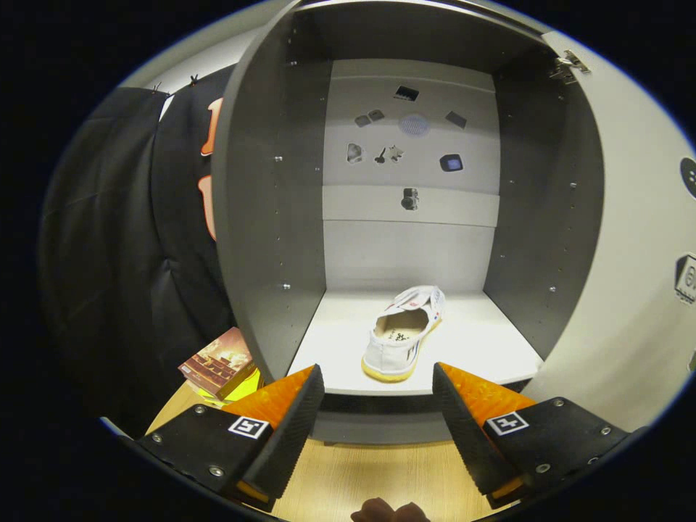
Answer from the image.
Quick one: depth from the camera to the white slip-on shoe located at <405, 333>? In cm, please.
Roughly 27.1 cm from the viewpoint.
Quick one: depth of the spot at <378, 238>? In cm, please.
Roughly 49.3 cm from the viewpoint.
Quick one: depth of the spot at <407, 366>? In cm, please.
Roughly 24.5 cm from the viewpoint.
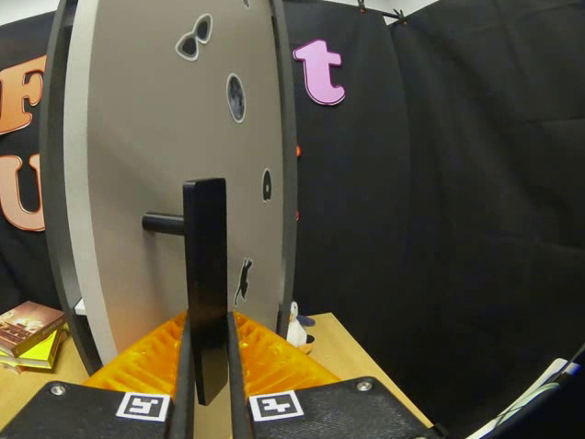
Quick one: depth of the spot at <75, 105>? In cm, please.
Roughly 8.4 cm from the viewpoint.
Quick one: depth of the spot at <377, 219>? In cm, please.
Roughly 97.6 cm from the viewpoint.
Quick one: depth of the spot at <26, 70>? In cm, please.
Roughly 51.8 cm from the viewpoint.
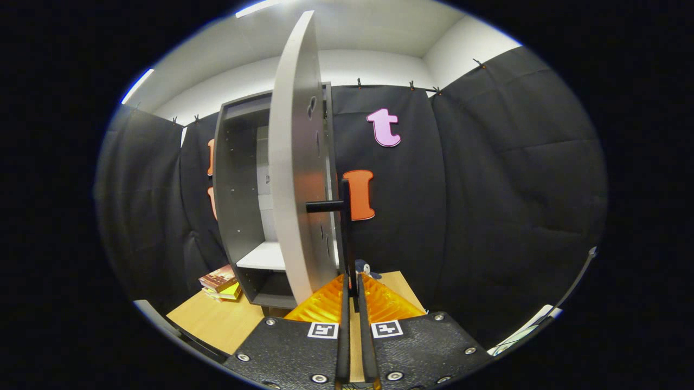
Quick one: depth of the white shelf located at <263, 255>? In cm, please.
Roughly 56.2 cm from the viewpoint.
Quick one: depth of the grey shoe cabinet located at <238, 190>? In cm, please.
Roughly 56.8 cm from the viewpoint.
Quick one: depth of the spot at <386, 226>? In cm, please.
Roughly 89.7 cm from the viewpoint.
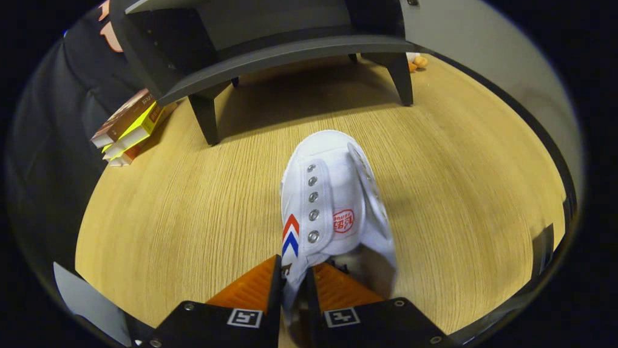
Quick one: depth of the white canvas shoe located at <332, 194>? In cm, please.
Roughly 14.2 cm from the viewpoint.
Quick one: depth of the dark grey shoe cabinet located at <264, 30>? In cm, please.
Roughly 34.1 cm from the viewpoint.
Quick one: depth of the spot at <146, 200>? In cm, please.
Roughly 25.4 cm from the viewpoint.
